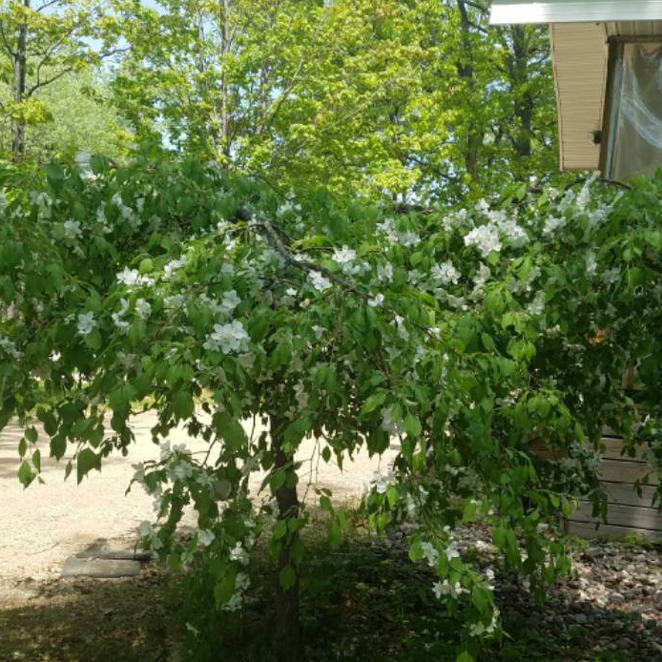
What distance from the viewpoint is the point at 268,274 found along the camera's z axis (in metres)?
2.67

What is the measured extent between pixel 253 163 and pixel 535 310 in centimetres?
1078

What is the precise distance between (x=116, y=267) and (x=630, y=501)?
460 centimetres

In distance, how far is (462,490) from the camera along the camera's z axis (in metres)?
2.85

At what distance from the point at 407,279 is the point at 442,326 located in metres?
0.33

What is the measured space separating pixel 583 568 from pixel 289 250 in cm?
403

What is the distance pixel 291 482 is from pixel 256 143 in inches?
488

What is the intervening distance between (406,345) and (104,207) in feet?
4.44

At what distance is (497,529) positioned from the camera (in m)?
2.45

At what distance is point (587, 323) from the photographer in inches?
132

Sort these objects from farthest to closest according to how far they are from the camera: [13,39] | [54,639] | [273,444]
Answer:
[13,39], [54,639], [273,444]

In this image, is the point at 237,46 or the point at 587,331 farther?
the point at 237,46

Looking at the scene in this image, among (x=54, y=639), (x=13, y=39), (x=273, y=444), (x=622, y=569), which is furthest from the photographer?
(x=13, y=39)

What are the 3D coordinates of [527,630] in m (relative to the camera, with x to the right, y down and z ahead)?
(1.06, 1.61, 4.79)

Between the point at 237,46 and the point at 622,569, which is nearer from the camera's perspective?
the point at 622,569

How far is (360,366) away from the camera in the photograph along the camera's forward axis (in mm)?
2482

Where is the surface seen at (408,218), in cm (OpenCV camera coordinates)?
(29, -42, 329)

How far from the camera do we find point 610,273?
3.07m

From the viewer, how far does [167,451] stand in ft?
9.52

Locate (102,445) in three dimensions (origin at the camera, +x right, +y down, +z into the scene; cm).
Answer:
(-86, 43, 332)

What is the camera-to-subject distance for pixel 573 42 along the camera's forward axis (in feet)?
24.7

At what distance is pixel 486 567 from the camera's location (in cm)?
588
